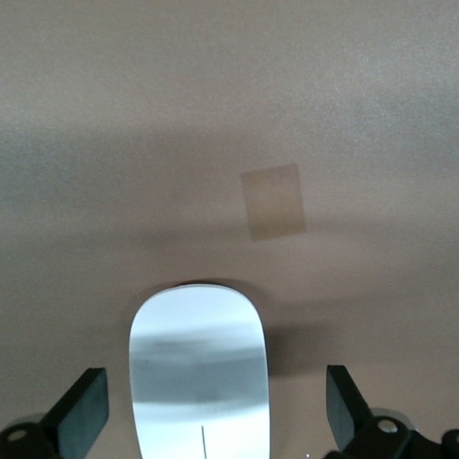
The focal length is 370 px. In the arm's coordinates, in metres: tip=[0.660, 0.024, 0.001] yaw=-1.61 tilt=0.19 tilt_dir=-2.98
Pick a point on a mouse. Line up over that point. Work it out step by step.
Mouse: at (200, 374)
Where the gripper would land: (218, 373)
Gap right in the image ~ -0.008 m
Gap up in the image ~ 0.000 m
Image right, in the arm's axes = (cos(yaw), sin(yaw)) = (cos(-1.61), sin(-1.61)) = (-0.039, -0.999)
Image up, in the arm's axes = (-sin(yaw), cos(yaw)) = (0.999, -0.039)
Move = gap right * image right + gap up * image up = -0.008 * (-0.039, -0.999) + 0.000 * (0.999, -0.039) = (0.000, 0.008) m
New position = tip + move = (0.660, 0.024) + (0.000, 0.008) = (0.660, 0.032) m
Length of the move = sqrt(0.000**2 + 0.008**2) = 0.008 m
Lined up to begin with (within 0.02 m)? 0.008 < 0.02, so yes
